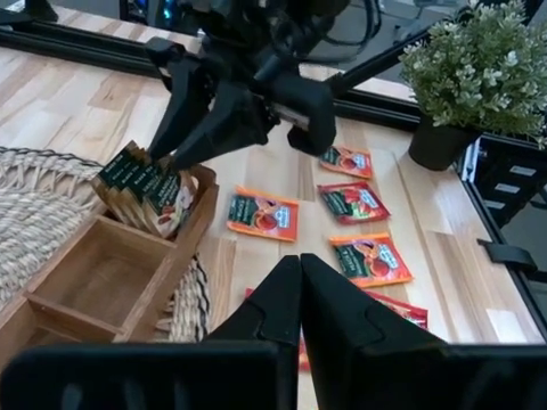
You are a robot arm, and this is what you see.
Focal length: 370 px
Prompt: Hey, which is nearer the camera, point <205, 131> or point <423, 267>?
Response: point <205, 131>

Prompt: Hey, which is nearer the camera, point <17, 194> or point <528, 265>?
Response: point <17, 194>

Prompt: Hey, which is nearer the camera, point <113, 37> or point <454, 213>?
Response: point <454, 213>

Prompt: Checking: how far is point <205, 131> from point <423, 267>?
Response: 28.0 centimeters

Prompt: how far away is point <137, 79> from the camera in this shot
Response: 55.2 centimeters

